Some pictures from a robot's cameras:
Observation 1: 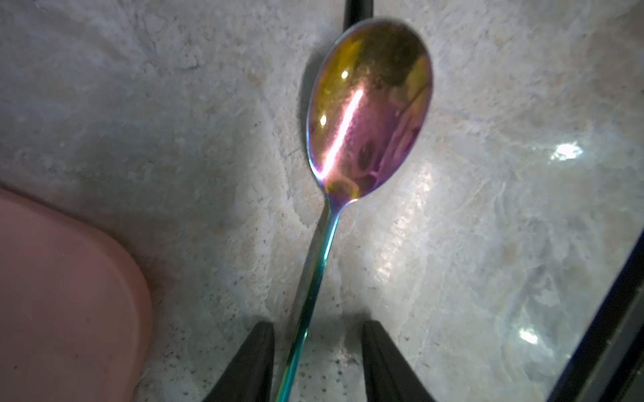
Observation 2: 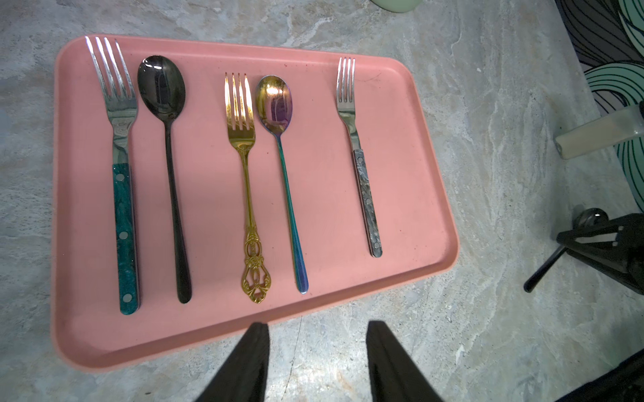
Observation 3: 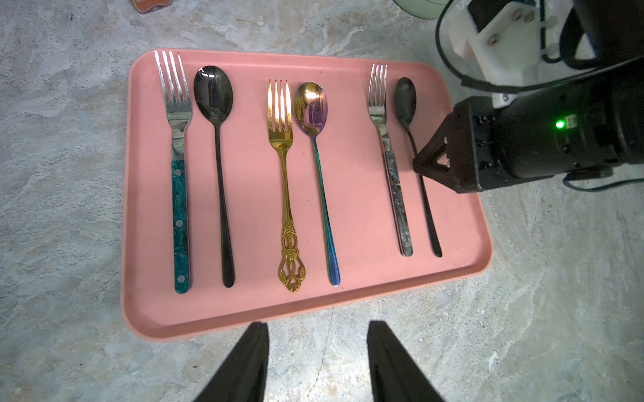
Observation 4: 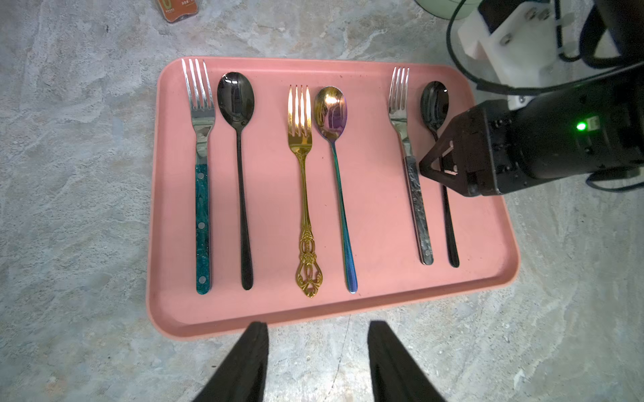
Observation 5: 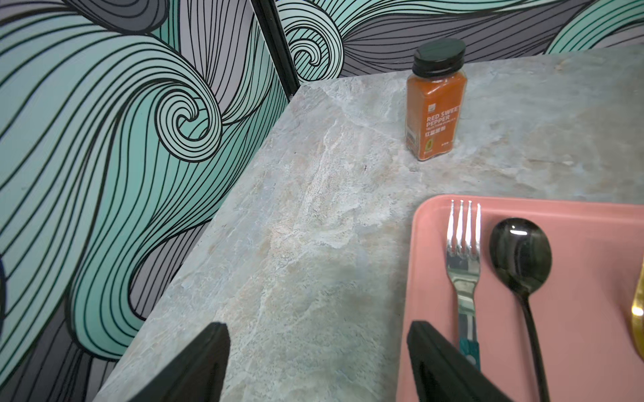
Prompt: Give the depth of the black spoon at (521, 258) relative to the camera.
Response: about 16.7cm

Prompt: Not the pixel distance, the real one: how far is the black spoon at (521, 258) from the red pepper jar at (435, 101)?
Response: about 14.3cm

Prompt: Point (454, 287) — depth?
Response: about 17.9cm

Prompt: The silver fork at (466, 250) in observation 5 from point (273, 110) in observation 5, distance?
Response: about 43.6cm

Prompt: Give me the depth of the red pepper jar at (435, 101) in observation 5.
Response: about 21.4cm

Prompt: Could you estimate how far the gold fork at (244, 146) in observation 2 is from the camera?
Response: about 23.0cm

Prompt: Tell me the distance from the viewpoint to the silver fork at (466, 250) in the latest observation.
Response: about 19.2cm

